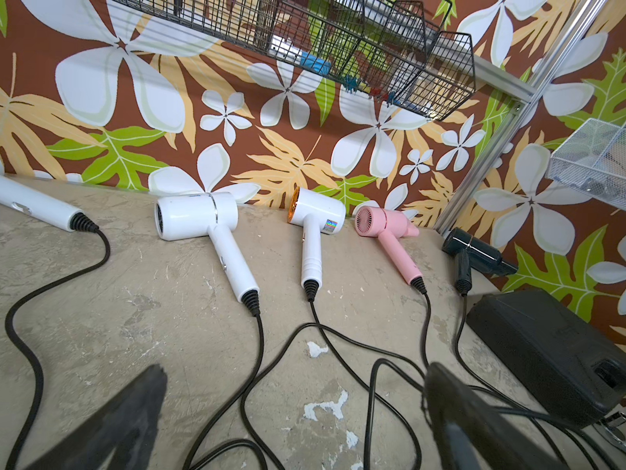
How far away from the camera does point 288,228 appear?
55.7cm

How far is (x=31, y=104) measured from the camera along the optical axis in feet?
1.26

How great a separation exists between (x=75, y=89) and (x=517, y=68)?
2.997 feet

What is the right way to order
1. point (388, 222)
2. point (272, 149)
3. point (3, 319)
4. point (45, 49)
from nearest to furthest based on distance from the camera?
point (3, 319), point (45, 49), point (272, 149), point (388, 222)

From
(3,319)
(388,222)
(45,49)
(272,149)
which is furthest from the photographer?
(388,222)

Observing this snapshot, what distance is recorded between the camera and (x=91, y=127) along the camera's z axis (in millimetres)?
429

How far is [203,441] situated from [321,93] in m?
0.55

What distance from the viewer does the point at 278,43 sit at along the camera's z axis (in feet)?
1.10

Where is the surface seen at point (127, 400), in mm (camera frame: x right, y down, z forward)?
(-53, 44, 73)

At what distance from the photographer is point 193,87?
449mm

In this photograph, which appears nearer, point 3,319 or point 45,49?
point 3,319

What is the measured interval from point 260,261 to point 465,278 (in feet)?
1.46

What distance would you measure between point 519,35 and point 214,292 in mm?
803

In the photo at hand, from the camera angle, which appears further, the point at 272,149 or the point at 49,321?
the point at 272,149

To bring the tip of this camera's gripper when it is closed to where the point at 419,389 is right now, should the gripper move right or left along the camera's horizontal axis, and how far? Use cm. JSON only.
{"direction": "right", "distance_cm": 14.6}

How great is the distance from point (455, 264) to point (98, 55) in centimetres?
78.9

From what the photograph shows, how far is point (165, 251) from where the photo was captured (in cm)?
38.7

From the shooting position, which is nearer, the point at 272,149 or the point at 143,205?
the point at 143,205

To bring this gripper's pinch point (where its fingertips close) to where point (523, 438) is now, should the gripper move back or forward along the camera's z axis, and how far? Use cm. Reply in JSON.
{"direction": "back", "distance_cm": 2.9}

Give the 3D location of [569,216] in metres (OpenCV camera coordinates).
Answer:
(0.571, -0.038, 0.625)

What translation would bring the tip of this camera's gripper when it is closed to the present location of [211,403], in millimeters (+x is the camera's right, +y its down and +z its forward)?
(-96, 108, 163)

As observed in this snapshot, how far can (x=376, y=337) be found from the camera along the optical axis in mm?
407

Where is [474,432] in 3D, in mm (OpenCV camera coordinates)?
(43, 49, 73)

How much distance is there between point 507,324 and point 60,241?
26.91 inches

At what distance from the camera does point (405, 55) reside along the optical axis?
1.722ft

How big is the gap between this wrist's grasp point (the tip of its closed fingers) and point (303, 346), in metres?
0.27

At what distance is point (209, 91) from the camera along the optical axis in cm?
46.1
